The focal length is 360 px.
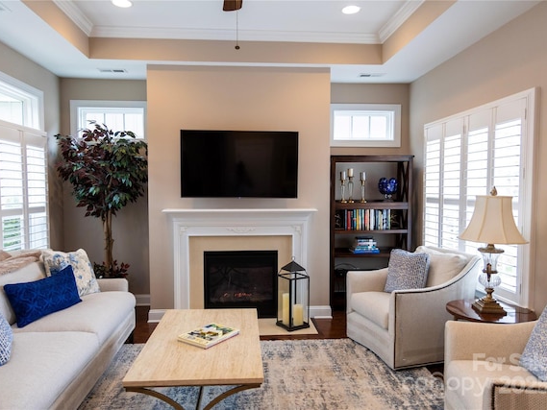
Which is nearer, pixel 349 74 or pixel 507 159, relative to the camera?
pixel 507 159

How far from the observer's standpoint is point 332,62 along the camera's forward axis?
3.91 meters

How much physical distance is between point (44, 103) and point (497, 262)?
4731mm

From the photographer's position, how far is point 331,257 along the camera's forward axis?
164 inches

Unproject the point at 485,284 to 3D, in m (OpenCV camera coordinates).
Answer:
(1.56, 0.59, 2.69)

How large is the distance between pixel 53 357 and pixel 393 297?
2.32 metres

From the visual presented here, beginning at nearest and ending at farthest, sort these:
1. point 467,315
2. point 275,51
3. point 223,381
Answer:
point 223,381 < point 467,315 < point 275,51

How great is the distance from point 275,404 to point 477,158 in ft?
8.86

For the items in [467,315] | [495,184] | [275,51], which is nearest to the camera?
[467,315]

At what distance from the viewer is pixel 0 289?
243cm

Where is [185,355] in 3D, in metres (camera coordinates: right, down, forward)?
(-0.53, 0.90, 2.14)

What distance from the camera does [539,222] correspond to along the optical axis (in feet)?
8.78

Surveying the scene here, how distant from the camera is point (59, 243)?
4244 millimetres

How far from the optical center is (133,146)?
3996 millimetres

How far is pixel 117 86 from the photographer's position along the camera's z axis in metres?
4.37

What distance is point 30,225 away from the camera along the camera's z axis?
3.66m

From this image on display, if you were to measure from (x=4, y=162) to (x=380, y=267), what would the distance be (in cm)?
430

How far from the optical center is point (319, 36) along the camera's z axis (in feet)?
12.6

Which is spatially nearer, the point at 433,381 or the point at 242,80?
the point at 433,381

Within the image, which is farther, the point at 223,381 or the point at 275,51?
the point at 275,51

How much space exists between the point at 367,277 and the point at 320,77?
7.25 feet

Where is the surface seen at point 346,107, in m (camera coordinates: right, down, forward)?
(0.93, -1.24, 4.60)

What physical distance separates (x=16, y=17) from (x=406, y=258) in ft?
12.5
